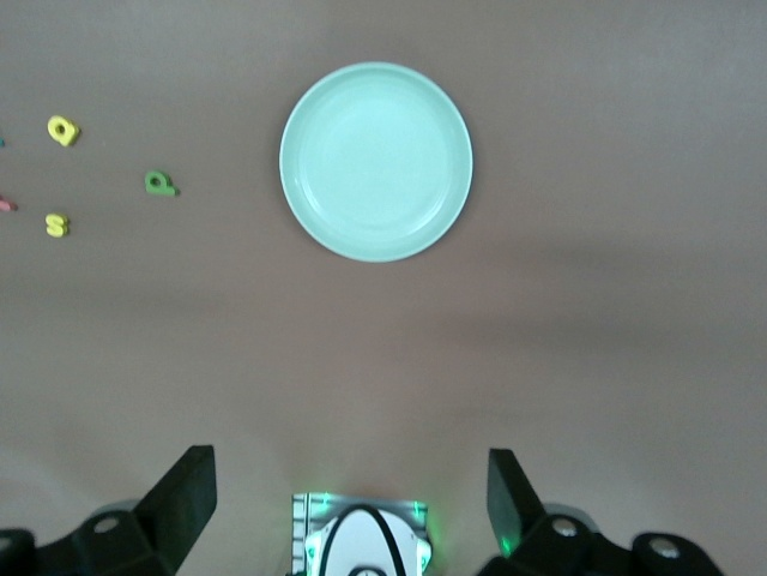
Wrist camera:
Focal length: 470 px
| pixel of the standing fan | Not in view. |
| the green plate @ (376, 161) left/right from fingers | Right 0.4 cm. |
